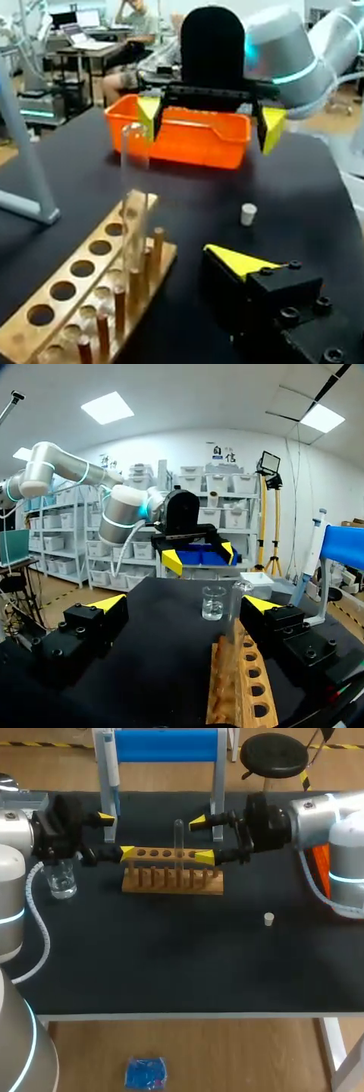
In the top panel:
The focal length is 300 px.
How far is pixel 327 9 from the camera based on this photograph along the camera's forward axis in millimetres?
4269

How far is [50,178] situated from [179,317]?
1.171 feet

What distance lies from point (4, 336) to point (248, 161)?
1.813 ft

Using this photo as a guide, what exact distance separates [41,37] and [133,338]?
3181mm

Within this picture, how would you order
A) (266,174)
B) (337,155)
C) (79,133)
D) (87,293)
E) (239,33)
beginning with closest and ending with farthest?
1. (87,293)
2. (239,33)
3. (266,174)
4. (79,133)
5. (337,155)

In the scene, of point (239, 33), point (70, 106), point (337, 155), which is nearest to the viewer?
point (239, 33)

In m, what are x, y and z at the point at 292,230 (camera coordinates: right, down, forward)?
(0.175, 0.078, 0.449)

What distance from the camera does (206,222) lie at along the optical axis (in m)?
0.46

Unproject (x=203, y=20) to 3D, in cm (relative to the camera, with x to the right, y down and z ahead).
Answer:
(3.1, -16.1, 27.9)

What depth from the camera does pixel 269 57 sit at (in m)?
0.42

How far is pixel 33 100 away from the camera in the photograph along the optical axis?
2451mm

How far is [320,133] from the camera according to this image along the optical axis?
8.982 feet

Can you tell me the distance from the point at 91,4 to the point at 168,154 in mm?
5778

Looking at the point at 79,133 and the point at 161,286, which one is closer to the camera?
the point at 161,286

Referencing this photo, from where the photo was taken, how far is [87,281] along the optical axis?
0.24 m

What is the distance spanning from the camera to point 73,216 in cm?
43.8

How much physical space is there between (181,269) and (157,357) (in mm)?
127

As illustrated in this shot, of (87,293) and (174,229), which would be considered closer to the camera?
(87,293)

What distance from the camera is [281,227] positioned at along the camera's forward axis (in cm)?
45.8

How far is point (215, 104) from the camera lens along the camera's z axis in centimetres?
31.0

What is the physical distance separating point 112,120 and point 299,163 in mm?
415

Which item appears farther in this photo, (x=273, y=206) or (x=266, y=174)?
(x=266, y=174)

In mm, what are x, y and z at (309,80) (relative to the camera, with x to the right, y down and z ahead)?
(209, -146, 429)
